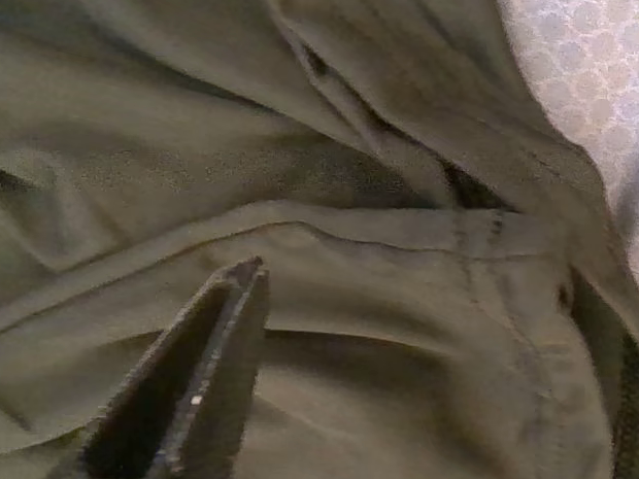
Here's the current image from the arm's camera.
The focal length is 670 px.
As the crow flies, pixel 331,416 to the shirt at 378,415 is 1.2 centimetres.
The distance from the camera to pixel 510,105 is 15.6 centimetres.
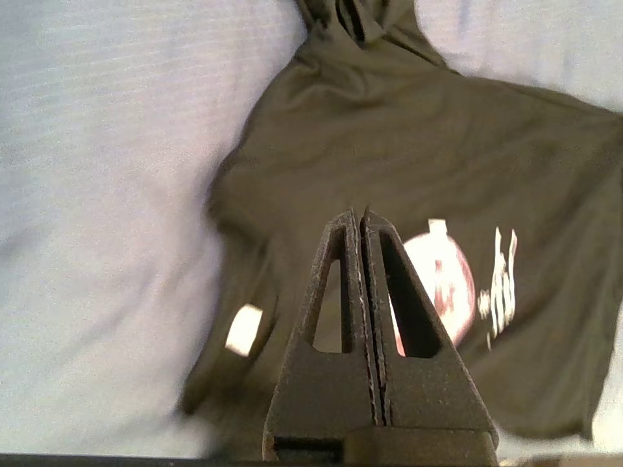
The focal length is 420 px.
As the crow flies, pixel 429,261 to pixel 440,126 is 13.6 centimetres.
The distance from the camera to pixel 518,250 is 48.2 centimetres.
